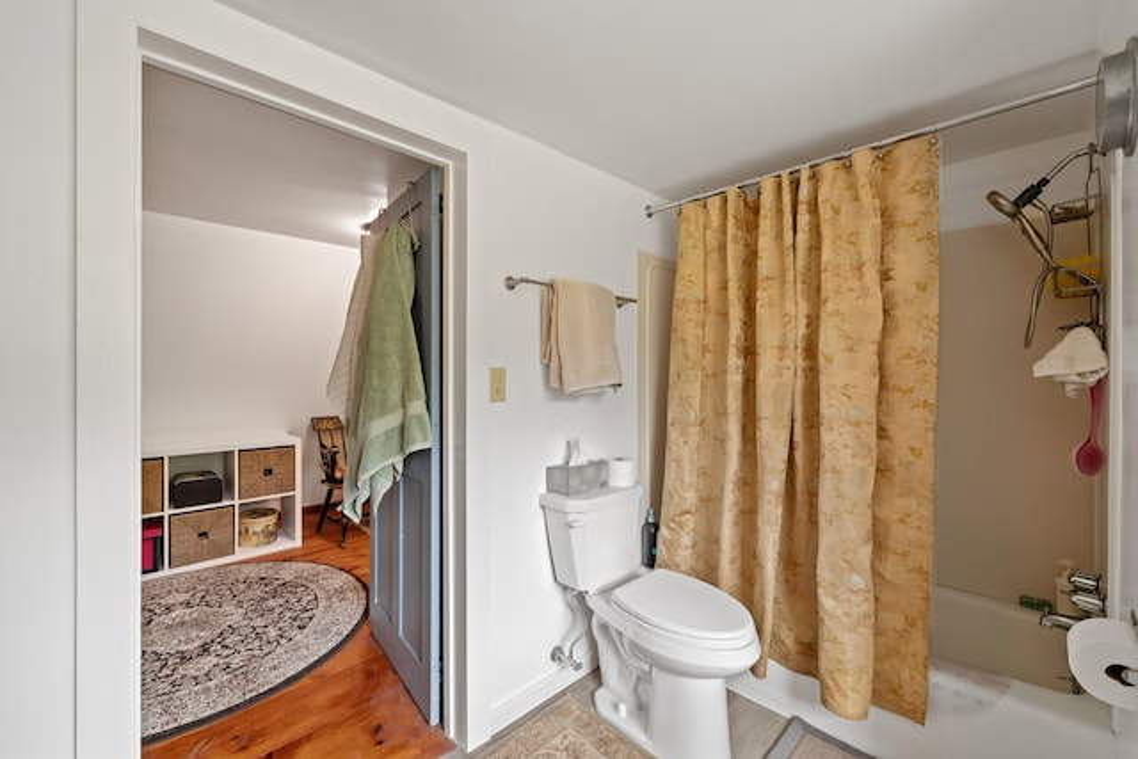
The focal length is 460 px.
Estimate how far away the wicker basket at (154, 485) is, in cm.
279.1
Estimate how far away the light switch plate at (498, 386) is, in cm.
163.4
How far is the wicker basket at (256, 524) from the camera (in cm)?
317.2
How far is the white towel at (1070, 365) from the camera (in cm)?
124.2
